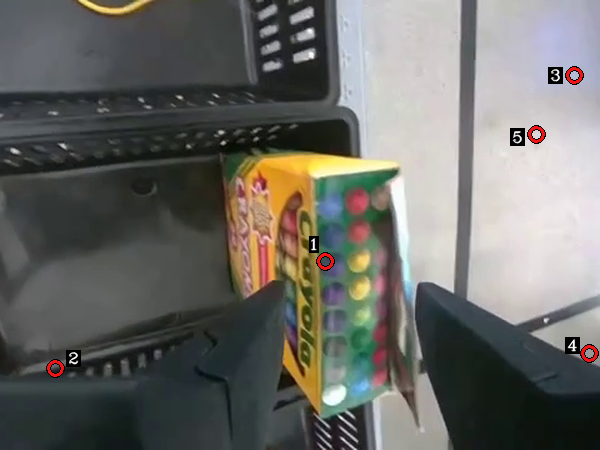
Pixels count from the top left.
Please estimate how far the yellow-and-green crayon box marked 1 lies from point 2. Approx. 5.6 inches.
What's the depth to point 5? Approx. 62.2 inches.
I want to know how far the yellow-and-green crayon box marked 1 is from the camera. Approx. 4.3 inches.
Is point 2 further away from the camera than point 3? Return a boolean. False
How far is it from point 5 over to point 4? Approx. 49.7 inches.
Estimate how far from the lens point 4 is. Approx. 79.5 inches.
